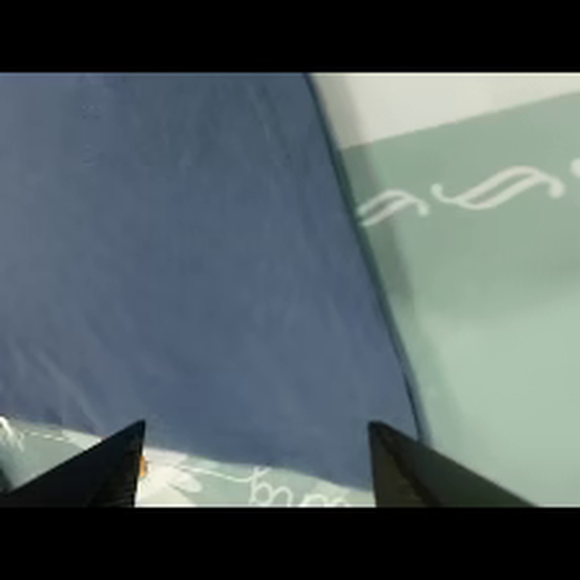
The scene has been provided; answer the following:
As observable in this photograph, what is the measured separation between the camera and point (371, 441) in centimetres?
19.2

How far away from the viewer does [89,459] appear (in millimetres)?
159

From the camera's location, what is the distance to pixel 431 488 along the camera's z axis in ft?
0.480

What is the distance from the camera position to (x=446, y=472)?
15.1 cm

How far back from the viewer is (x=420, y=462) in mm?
159

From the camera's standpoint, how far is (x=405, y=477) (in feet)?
0.534

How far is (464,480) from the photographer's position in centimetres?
14.7

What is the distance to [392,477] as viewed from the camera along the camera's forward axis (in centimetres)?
17.3
